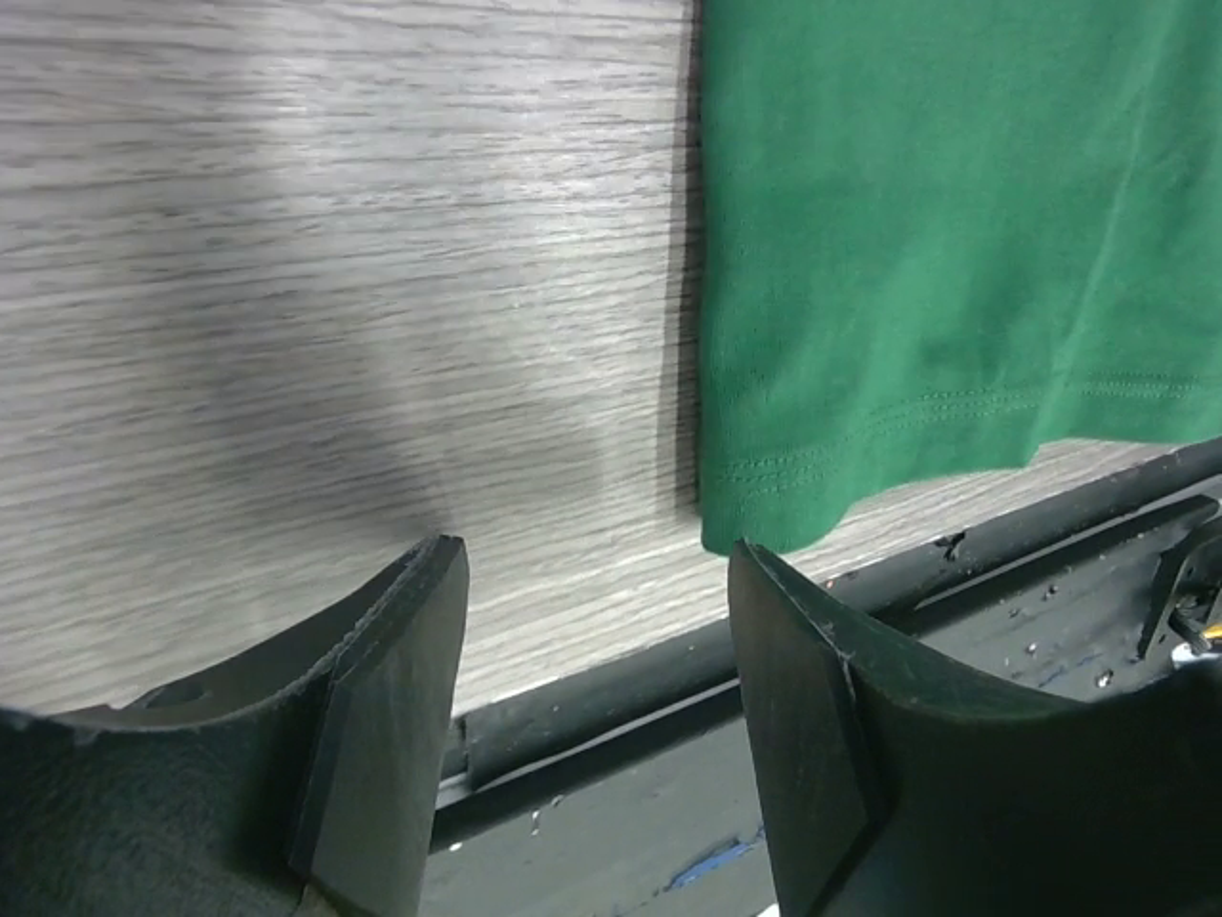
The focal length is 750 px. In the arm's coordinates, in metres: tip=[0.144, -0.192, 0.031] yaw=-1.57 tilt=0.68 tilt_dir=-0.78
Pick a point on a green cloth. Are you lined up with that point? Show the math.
Green cloth: pixel (965, 191)
Going straight down, the gripper lands at: (550, 512)
Error right in the image ≈ 0.106 m
Error up in the image ≈ 0.065 m
Image right, in the arm's axes = (cos(yaw), sin(yaw)) = (cos(-1.57), sin(-1.57)) = (0.001, -1.000)
Image up, in the arm's axes = (-sin(yaw), cos(yaw)) = (1.000, 0.001)
Move = error right * image right + error up * image up = 0.106 * (0.001, -1.000) + 0.065 * (1.000, 0.001) = (0.065, -0.106) m
New position = tip + move = (0.144, -0.192) + (0.065, -0.106) = (0.209, -0.298) m
Distance to move = sqrt(0.065^2 + (-0.106)^2) = 0.124 m
Lined up (within 0.02 m)? 0.124 >= 0.02, so no
